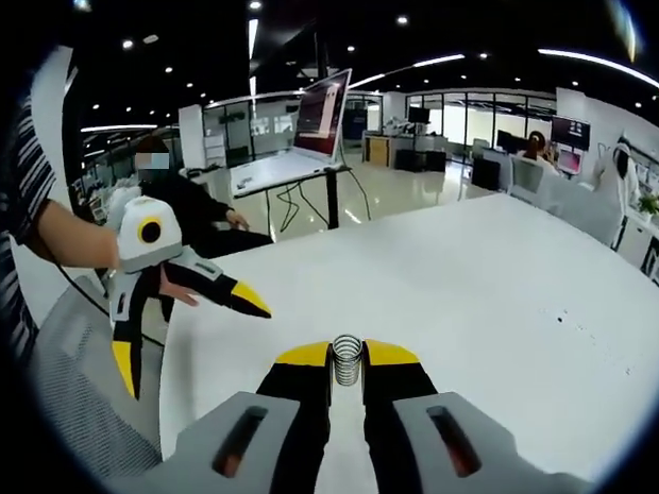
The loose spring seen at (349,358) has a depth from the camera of eleven centimetres.
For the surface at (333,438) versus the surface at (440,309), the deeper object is the surface at (440,309).
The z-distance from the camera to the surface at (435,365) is twenty-two centimetres.
